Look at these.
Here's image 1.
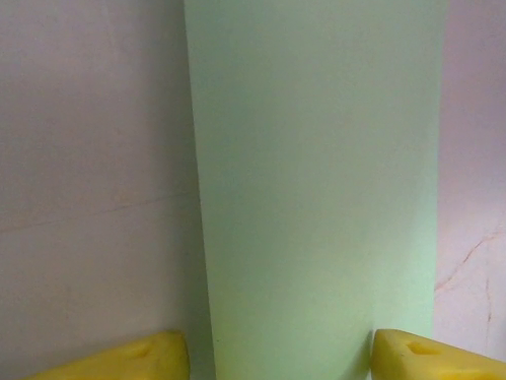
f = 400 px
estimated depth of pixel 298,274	10 cm
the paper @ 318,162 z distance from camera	10 cm
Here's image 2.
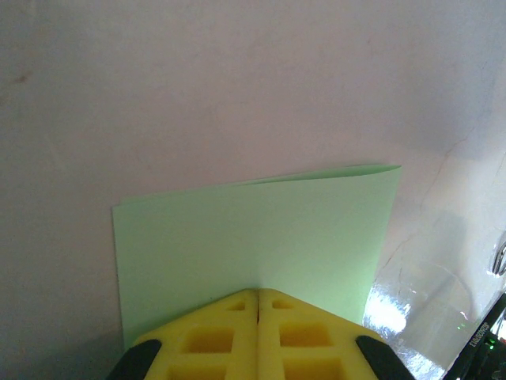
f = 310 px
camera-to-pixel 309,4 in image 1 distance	9 cm
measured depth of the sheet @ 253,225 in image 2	8 cm
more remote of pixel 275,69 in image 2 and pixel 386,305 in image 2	pixel 386,305 in image 2
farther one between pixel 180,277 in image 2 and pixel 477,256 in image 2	pixel 477,256 in image 2
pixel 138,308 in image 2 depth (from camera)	7 cm
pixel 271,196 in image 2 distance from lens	8 cm
